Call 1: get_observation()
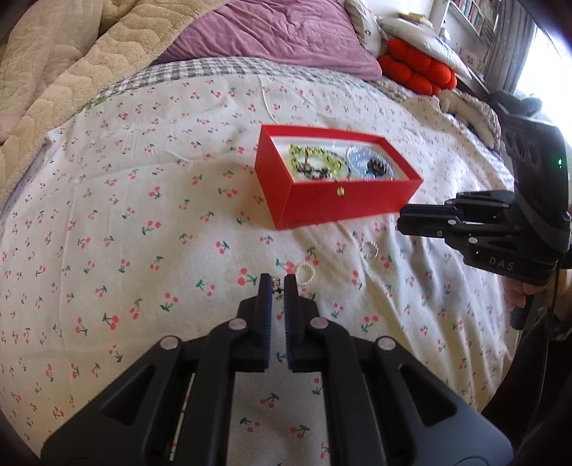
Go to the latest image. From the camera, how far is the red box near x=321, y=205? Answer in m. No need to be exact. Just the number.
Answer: 0.19
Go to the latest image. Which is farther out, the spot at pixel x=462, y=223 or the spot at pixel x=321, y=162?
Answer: spot at pixel x=321, y=162
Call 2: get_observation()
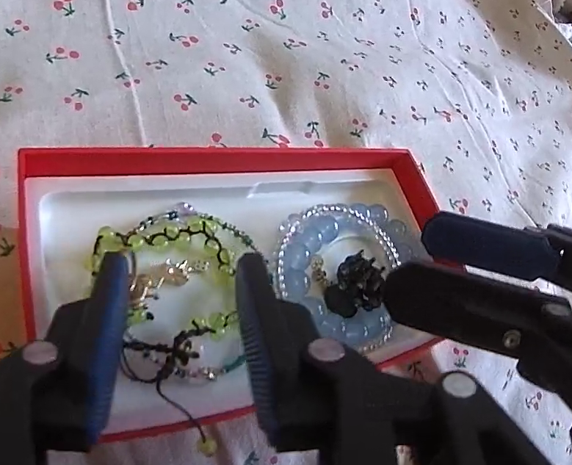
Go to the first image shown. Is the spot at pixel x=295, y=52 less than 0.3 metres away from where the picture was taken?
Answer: no
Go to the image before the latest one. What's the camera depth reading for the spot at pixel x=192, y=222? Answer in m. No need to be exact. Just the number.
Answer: 0.18
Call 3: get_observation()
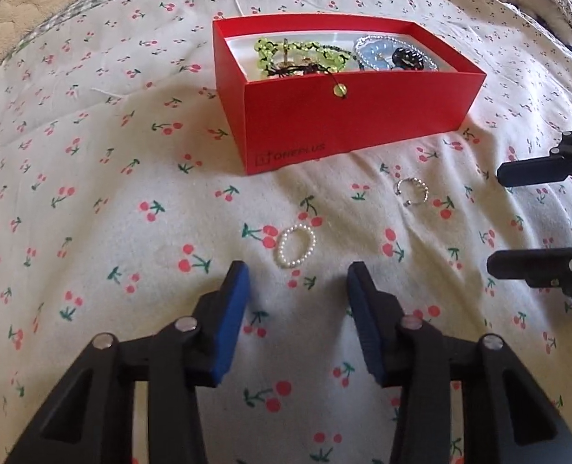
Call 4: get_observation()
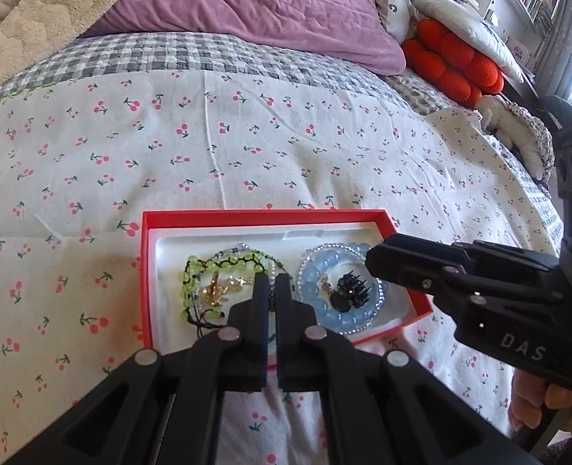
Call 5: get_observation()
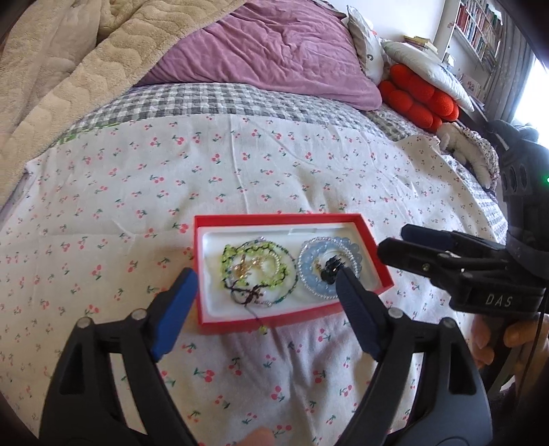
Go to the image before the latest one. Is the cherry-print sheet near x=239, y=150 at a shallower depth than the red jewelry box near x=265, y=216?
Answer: no
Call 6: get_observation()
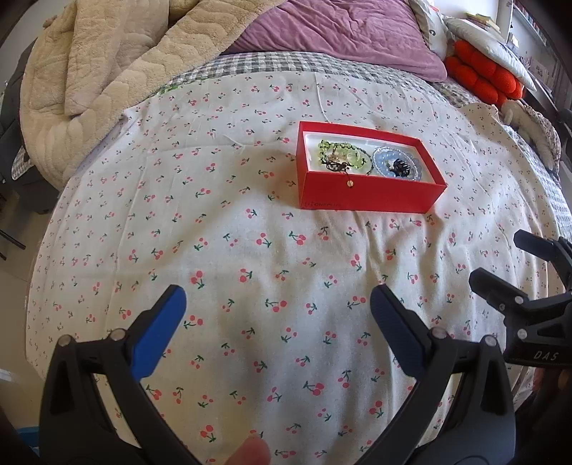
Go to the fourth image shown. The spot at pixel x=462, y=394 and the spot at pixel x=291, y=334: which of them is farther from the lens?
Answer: spot at pixel x=462, y=394
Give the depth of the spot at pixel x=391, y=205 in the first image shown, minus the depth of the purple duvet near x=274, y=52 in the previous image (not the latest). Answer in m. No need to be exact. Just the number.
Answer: -0.22
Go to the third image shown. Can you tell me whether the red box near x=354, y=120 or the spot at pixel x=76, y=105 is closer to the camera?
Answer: red box near x=354, y=120
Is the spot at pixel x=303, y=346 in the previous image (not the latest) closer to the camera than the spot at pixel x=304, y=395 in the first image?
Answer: no
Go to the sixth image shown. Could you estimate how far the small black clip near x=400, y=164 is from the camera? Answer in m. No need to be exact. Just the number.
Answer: 0.23
